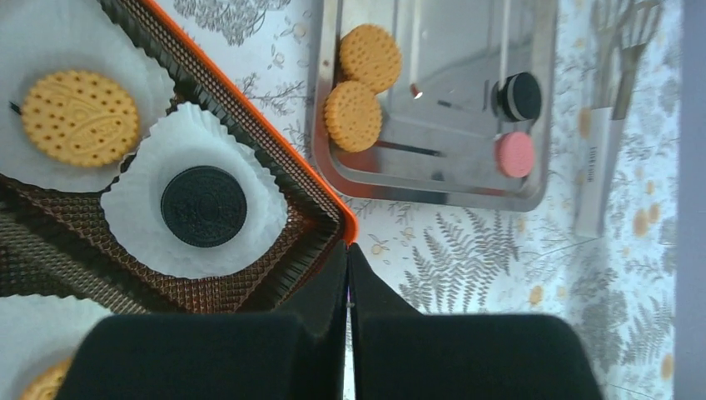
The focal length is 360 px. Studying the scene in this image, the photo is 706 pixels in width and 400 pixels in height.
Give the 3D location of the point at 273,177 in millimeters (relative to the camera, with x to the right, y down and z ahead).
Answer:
(-48, -16, 211)

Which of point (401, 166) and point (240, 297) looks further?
point (401, 166)

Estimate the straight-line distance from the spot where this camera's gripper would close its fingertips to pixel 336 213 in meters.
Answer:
0.060

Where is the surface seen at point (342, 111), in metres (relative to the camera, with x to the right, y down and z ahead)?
(-0.008, -0.062, 0.239)

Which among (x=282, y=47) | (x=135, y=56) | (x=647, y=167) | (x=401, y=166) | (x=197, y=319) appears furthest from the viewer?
(x=647, y=167)

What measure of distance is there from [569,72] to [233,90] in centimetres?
38.8

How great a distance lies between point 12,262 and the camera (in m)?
0.168

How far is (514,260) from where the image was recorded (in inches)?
14.16

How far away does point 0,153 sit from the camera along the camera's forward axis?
0.566ft

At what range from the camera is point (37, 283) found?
17.1cm

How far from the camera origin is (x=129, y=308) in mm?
179

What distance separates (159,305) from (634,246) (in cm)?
56.5

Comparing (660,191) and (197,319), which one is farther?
(660,191)

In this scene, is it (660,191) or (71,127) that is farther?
(660,191)

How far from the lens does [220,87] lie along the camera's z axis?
17.4cm

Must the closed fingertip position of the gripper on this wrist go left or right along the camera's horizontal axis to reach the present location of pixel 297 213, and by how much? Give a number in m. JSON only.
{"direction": "left", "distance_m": 0.036}

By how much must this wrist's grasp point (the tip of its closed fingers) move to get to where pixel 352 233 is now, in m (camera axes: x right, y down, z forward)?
(0.001, -0.002, 0.051)

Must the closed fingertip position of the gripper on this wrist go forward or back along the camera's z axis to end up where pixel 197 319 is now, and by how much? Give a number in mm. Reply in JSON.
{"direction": "back", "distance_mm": 116}

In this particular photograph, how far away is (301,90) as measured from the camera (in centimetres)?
24.8

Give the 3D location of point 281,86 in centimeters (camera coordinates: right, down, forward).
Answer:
(-4.9, -7.9, 24.1)

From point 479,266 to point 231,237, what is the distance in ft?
0.757

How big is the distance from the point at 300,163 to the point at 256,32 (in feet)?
0.349

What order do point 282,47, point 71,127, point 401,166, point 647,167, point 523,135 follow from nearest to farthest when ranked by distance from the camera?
point 71,127
point 282,47
point 401,166
point 523,135
point 647,167

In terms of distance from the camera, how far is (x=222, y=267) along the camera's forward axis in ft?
0.700

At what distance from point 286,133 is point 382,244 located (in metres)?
0.112

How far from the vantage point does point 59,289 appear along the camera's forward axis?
0.577ft

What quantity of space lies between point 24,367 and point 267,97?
19.2 centimetres
